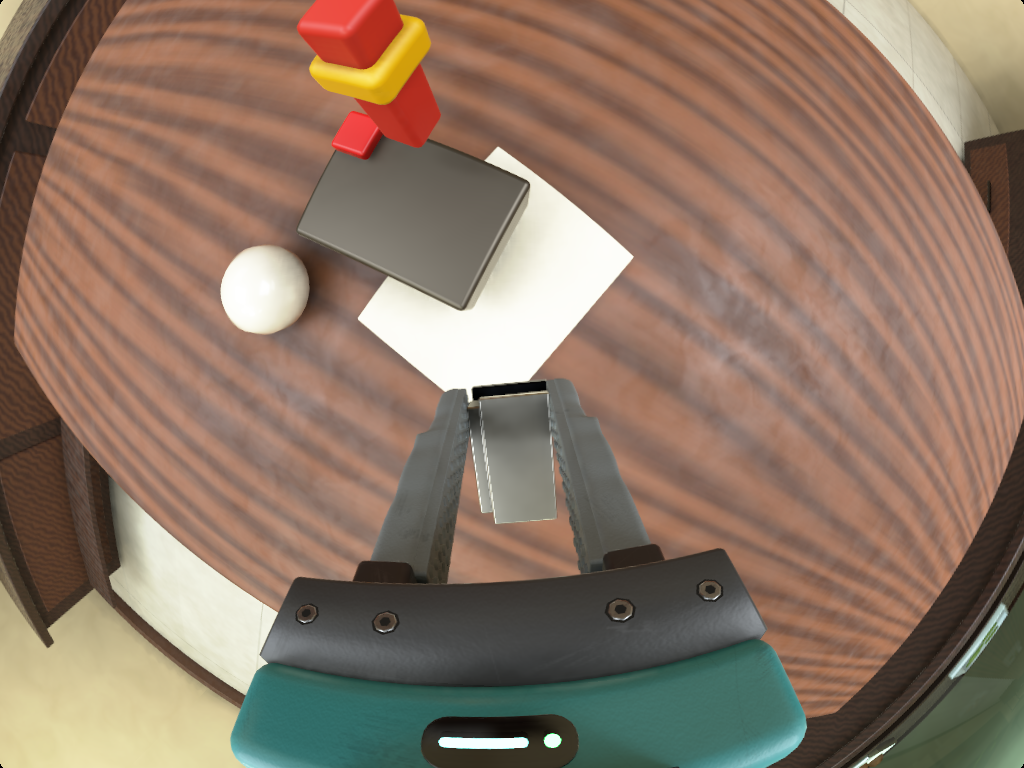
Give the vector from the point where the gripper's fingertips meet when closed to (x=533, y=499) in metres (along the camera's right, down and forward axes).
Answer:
(0.011, 0.042, -0.008)

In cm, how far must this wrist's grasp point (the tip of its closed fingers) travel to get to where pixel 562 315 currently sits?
14.4

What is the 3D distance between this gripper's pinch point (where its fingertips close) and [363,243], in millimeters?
136

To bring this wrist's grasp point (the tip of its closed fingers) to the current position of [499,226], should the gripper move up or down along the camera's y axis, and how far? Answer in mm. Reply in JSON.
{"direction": "up", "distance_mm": 99}

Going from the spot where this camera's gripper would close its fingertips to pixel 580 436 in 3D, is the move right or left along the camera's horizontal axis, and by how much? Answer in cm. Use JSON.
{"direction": "right", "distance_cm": 2.3}

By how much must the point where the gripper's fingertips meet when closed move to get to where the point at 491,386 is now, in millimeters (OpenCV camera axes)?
(-7, -6, 2)

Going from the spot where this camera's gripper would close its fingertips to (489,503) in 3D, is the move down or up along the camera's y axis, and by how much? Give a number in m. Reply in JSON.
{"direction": "down", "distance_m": 0.045}

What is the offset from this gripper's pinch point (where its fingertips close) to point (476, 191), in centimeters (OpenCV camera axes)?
(-1.9, -12.1, 3.8)

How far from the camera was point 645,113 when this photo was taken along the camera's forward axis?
0.257 metres

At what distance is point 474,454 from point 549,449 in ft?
0.104

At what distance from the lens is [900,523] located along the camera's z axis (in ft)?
1.138

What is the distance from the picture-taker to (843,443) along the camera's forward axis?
0.317 m

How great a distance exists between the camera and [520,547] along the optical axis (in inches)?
13.31

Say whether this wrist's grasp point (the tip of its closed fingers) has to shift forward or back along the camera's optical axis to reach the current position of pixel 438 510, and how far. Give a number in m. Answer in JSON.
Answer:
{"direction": "back", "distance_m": 0.075}

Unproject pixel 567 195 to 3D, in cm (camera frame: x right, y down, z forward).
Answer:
(4.4, -14.8, 27.5)

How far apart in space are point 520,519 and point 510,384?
60mm

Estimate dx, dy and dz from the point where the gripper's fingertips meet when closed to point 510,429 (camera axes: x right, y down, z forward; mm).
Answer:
(1, 11, -14)

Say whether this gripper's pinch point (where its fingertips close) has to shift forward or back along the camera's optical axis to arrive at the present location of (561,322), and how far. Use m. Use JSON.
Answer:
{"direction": "forward", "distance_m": 0.125}

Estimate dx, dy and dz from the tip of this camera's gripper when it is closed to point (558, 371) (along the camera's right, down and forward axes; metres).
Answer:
(0.039, -0.017, 0.136)

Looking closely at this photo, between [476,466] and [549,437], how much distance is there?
0.034 meters
